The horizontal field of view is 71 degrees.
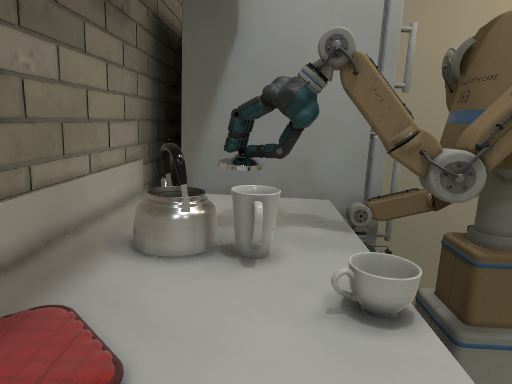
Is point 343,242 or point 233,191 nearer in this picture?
point 233,191

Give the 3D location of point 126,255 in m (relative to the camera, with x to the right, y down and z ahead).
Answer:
(-0.218, 0.107, 0.610)

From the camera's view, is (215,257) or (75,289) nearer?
(75,289)

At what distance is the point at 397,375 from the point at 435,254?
2.00 metres

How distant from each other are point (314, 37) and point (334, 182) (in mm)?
463

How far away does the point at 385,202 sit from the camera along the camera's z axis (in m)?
1.11

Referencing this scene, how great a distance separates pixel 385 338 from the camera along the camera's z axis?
406 mm

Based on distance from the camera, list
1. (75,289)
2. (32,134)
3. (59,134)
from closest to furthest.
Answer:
(75,289) → (32,134) → (59,134)

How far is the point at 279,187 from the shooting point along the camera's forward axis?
121.7cm

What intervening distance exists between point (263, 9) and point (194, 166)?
538 mm

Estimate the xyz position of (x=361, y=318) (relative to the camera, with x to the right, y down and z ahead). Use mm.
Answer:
(130, 156, 446)

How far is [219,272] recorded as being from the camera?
0.56 m

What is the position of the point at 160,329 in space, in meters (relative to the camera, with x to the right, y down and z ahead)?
(-0.106, 0.153, 0.403)

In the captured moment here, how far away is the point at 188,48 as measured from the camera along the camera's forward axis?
3.739 ft

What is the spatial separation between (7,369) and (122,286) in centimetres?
19.0

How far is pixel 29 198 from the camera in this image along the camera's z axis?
58.7 cm

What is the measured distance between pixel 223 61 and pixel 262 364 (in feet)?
3.24

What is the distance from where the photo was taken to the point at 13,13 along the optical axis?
0.55 metres

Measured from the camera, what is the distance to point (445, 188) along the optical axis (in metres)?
0.66

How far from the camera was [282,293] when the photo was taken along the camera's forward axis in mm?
501

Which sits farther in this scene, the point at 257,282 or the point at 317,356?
the point at 257,282

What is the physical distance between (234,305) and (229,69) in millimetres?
871

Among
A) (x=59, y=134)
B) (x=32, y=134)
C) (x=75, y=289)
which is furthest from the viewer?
(x=59, y=134)
